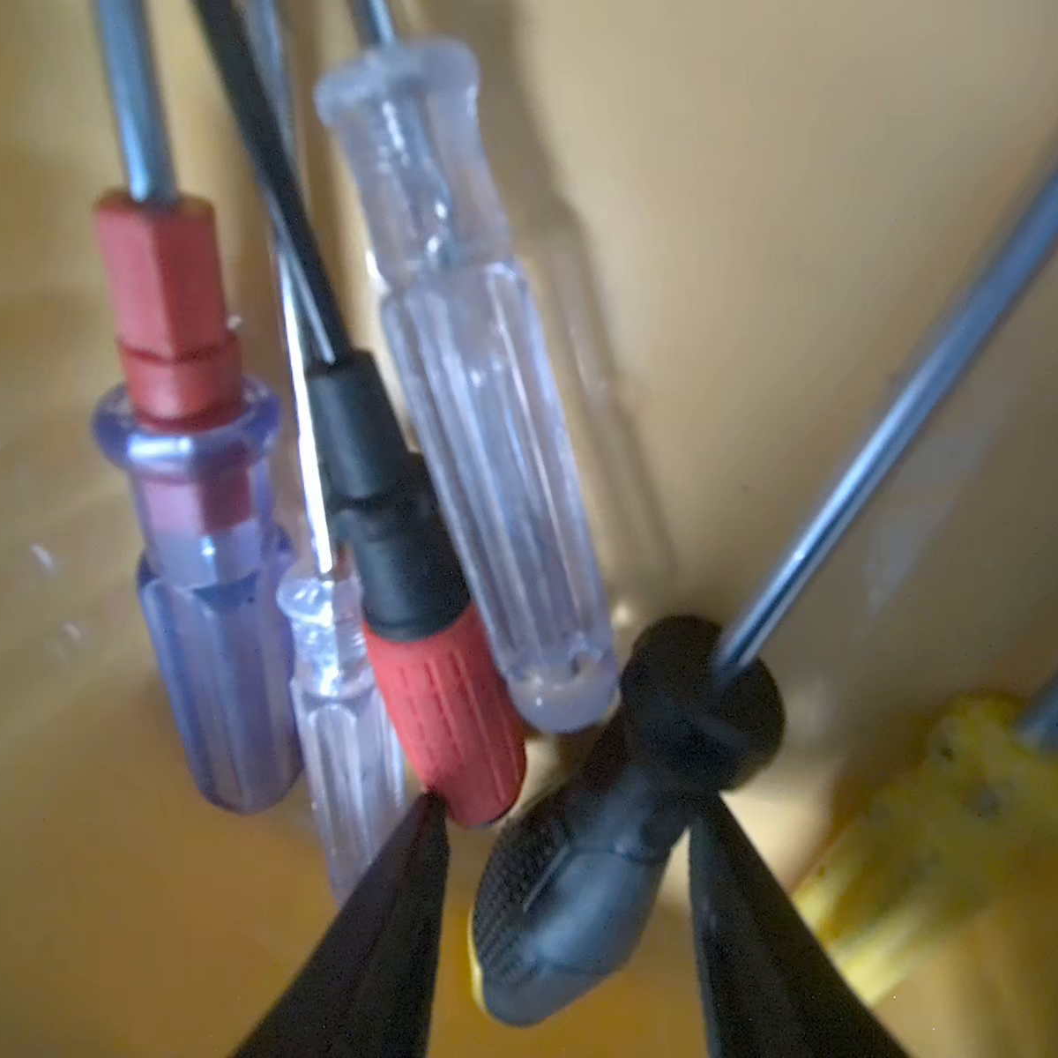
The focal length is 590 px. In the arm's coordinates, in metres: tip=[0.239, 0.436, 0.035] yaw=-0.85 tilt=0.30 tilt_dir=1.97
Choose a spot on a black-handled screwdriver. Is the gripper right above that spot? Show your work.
Black-handled screwdriver: at (557, 914)
Going straight down, the gripper lands at: (551, 851)
Offset right in the picture: about 0.002 m
Offset up in the picture: about -0.005 m
Picture right, in the arm's axes = (cos(yaw), sin(yaw)) = (cos(-0.85), sin(-0.85)) = (0.660, -0.751)
Picture up, in the arm's axes = (-sin(yaw), cos(yaw)) = (0.751, 0.660)
Move = offset right * picture right + offset up * picture up = 0.002 * (0.660, -0.751) + (-0.005) * (0.751, 0.660) = (-0.002, -0.005) m
New position = tip + move = (0.239, 0.436) + (-0.002, -0.005) = (0.237, 0.431) m
Length of the move = sqrt((-0.002)^2 + (-0.005)^2) = 0.005 m
Lined up (within 0.02 m)? 0.005 < 0.02, so yes
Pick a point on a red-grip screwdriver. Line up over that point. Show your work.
Red-grip screwdriver: at (445, 724)
Going straight down, the gripper lands at: (551, 851)
Offset right in the picture: about -0.016 m
Offset up in the picture: about 0.022 m
Picture right, in the arm's axes = (cos(yaw), sin(yaw)) = (cos(-0.85), sin(-0.85)) = (0.660, -0.751)
Picture up, in the arm's axes = (-sin(yaw), cos(yaw)) = (0.751, 0.660)
Move = offset right * picture right + offset up * picture up = -0.016 * (0.660, -0.751) + 0.022 * (0.751, 0.660) = (0.006, 0.027) m
New position = tip + move = (0.239, 0.436) + (0.006, 0.027) = (0.245, 0.463) m
Length of the move = sqrt(0.006^2 + 0.027^2) = 0.028 m
Lined up already (within 0.02 m)? 0.028 >= 0.02, so no
